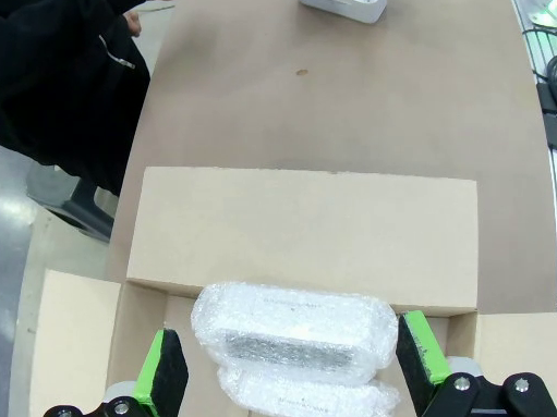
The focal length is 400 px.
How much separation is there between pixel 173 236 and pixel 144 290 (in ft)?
0.29

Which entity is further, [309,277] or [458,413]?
[309,277]

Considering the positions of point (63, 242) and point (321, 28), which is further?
point (63, 242)

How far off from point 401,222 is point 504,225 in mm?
191

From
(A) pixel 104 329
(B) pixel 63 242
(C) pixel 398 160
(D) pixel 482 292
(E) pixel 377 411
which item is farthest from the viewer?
(B) pixel 63 242

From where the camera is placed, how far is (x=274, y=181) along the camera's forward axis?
378 millimetres

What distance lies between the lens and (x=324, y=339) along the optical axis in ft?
0.99

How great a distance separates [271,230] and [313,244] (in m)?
0.04

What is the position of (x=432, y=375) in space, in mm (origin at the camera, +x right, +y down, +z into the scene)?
(44, 47, 99)

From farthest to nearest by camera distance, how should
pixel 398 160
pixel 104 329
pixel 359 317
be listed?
pixel 398 160 → pixel 104 329 → pixel 359 317

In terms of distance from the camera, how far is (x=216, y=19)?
1.971 ft

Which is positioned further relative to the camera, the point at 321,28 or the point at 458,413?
the point at 321,28

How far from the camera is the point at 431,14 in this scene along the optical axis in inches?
21.38

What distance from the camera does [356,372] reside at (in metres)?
0.32

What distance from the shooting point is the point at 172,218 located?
38.6cm

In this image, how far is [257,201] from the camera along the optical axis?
376 mm

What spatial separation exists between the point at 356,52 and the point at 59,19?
0.41 metres

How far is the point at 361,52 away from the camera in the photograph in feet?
1.76

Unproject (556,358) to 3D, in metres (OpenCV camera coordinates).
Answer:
(0.252, 0.132, 0.274)

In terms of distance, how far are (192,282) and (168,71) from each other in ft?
1.22

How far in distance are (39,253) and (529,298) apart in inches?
73.42

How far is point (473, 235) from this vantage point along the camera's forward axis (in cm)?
33.5

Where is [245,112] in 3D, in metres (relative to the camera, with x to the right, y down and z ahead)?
(-0.045, -0.134, 0.537)
